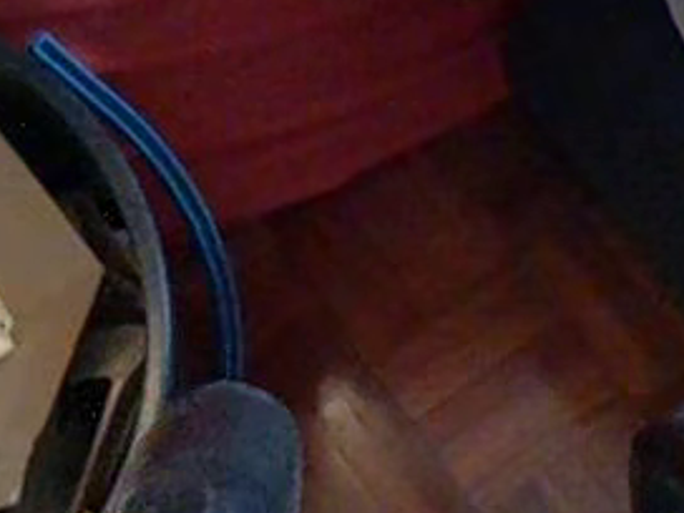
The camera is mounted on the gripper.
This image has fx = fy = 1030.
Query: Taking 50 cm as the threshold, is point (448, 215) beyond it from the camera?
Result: yep
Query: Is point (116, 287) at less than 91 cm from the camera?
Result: yep
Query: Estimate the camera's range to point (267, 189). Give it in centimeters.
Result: 60.0
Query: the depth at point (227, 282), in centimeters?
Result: 49.9
